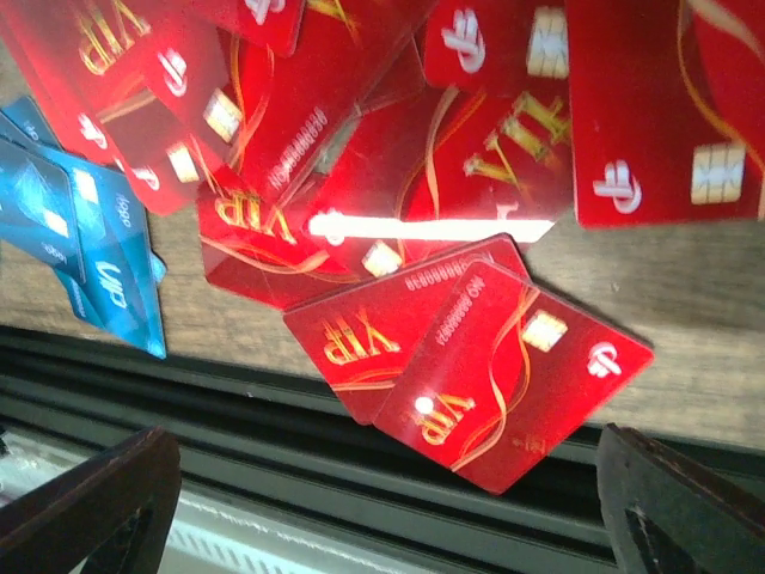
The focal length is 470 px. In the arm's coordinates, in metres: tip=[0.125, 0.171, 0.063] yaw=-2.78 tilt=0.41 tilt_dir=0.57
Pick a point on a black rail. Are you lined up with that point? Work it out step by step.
Black rail: pixel (299, 443)
Where the gripper would land: (457, 321)
Error right in the picture ≈ -0.066 m
Error up in the picture ≈ -0.084 m
Picture right, in the arm's axes = (cos(yaw), sin(yaw)) = (cos(-2.78), sin(-2.78)) = (-0.935, -0.354)
Picture up, in the arm's axes = (-sin(yaw), cos(yaw)) = (0.354, -0.935)
Move = error right × picture right + error up × picture up = -0.066 × (-0.935, -0.354) + (-0.084) × (0.354, -0.935) = (0.032, 0.102) m
Target = tip + move = (0.125, 0.171) + (0.032, 0.102) = (0.157, 0.273) m
Length of the move = √(0.032² + 0.102²) = 0.107 m
Lined up (within 0.02 m)? 0.107 ≥ 0.02, so no
